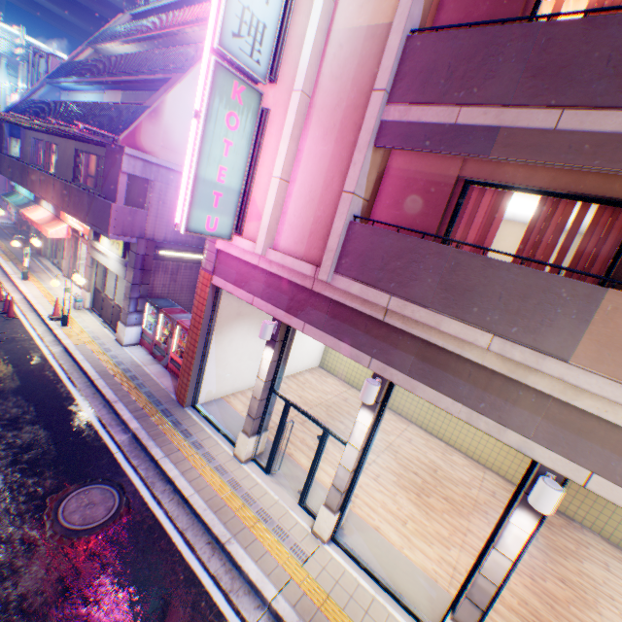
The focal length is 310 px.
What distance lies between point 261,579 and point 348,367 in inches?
384

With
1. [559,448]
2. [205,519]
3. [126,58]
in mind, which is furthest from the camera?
[126,58]

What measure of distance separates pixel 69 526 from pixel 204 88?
9023 mm

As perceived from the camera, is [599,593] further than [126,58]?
No

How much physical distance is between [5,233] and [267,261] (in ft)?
85.0

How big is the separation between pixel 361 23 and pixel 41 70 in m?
29.6

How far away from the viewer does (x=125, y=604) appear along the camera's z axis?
523 cm

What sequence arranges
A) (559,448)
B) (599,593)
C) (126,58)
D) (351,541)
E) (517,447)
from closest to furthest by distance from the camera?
(559,448) < (517,447) < (351,541) < (599,593) < (126,58)

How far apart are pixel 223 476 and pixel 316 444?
10.8ft

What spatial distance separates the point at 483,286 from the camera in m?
4.78

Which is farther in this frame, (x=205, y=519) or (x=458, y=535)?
(x=458, y=535)

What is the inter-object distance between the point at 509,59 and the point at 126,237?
462 inches

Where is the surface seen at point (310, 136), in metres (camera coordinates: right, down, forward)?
(-0.01, -3.78, 6.75)

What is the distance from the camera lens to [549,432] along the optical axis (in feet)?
14.9

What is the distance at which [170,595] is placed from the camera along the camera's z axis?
552cm

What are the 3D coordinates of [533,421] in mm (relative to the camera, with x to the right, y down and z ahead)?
(3325, 1652, 4656)

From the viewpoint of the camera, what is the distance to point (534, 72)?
431cm

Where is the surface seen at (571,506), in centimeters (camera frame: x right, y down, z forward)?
(862, 647, 1027)

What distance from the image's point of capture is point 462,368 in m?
5.20

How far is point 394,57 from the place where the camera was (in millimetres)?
5293

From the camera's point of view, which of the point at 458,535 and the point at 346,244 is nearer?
the point at 346,244

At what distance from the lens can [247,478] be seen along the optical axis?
8.11 m

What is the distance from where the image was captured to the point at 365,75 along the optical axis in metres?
5.94
